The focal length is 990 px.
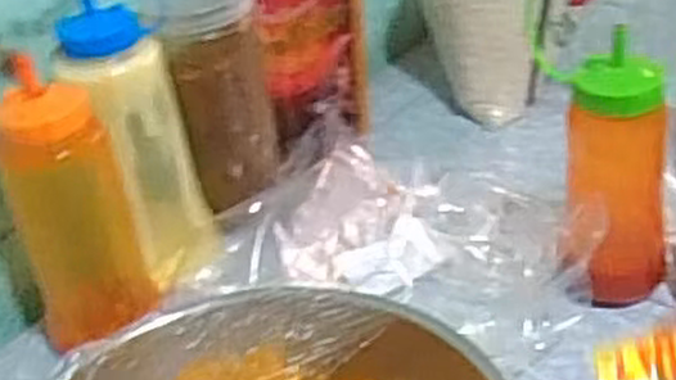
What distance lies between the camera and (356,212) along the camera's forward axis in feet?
2.68

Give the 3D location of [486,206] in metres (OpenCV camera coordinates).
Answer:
(0.117, 0.013, 0.780)

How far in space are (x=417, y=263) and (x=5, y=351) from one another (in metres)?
0.33

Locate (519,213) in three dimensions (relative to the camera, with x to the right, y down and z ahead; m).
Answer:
(0.140, 0.018, 0.761)

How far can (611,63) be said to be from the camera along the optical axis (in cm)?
66.0

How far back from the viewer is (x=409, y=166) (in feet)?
2.98

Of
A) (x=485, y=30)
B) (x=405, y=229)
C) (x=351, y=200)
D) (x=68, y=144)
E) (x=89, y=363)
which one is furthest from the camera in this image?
(x=485, y=30)

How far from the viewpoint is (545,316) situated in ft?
2.27

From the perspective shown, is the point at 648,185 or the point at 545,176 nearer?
the point at 648,185

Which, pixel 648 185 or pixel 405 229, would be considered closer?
pixel 648 185

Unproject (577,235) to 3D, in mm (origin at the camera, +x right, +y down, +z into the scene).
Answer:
(158, 30, 651)

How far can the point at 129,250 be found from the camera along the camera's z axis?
735 millimetres

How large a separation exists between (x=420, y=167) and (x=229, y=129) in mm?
184

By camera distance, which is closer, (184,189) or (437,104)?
(184,189)

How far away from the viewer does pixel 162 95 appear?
29.71 inches

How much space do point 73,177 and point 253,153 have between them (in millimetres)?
199

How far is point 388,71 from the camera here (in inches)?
43.68

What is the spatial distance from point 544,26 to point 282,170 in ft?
0.96

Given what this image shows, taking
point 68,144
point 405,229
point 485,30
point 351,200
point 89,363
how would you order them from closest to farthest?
point 89,363
point 68,144
point 405,229
point 351,200
point 485,30

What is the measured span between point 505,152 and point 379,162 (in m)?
0.12

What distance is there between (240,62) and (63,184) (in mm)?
202

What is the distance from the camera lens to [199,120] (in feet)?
2.67

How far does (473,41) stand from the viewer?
3.166ft
